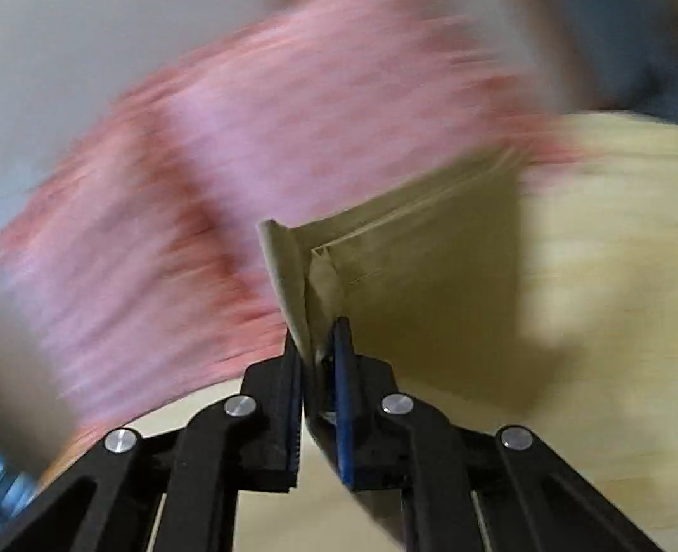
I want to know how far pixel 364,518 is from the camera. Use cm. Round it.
21
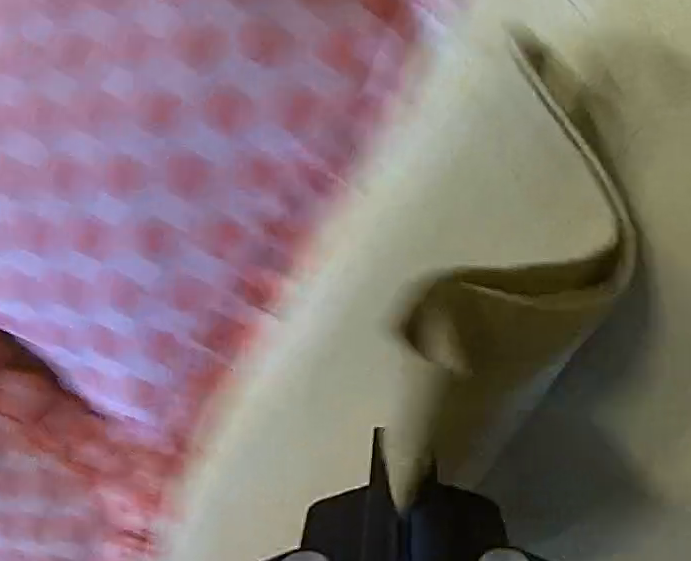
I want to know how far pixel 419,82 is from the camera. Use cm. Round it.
31
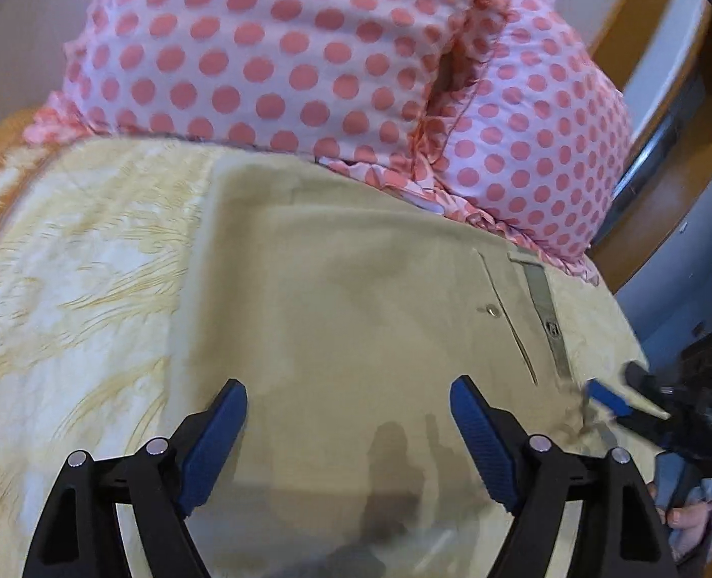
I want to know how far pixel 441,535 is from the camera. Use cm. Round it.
12
